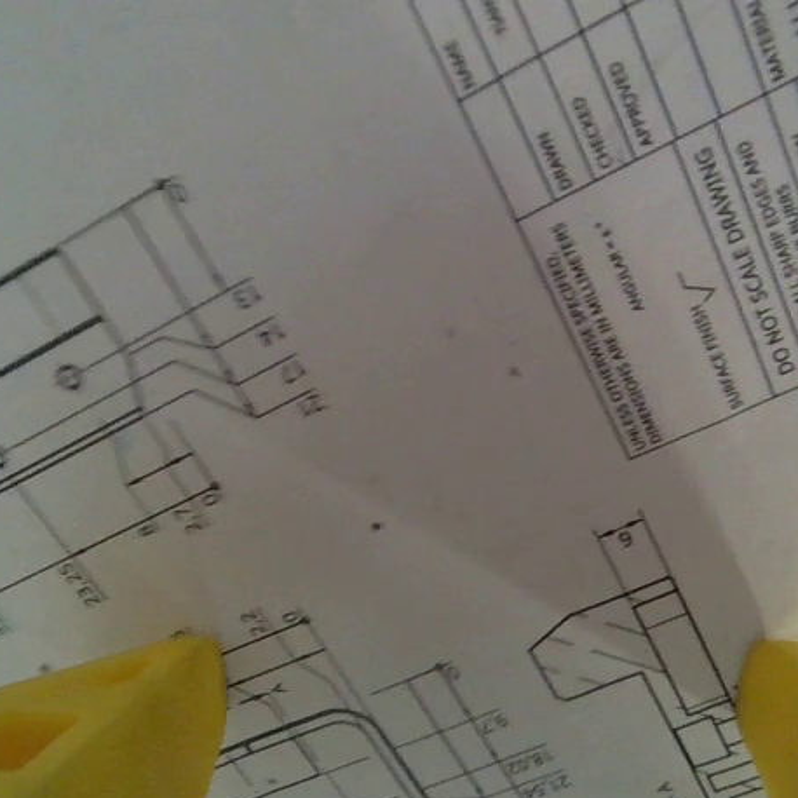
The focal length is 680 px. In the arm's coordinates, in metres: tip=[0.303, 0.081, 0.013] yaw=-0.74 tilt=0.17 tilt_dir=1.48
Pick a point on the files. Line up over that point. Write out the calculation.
Files: pixel (441, 351)
Spot straight below the gripper: (487, 668)
Gap right in the picture ~ -0.005 m
Gap up in the picture ~ 0.044 m
Picture right, in the arm's axes = (cos(yaw), sin(yaw)) = (cos(-0.74), sin(-0.74)) = (0.738, -0.674)
Picture up, in the arm's axes = (-sin(yaw), cos(yaw)) = (0.674, 0.738)
Move = gap right * picture right + gap up * picture up = -0.005 * (0.738, -0.674) + 0.044 * (0.674, 0.738) = (0.026, 0.036) m
Target = tip + move = (0.303, 0.081) + (0.026, 0.036) = (0.329, 0.117) m
Distance to move = sqrt(0.026**2 + 0.036**2) = 0.044 m
Lined up already (within 0.02 m)? 0.044 >= 0.02, so no
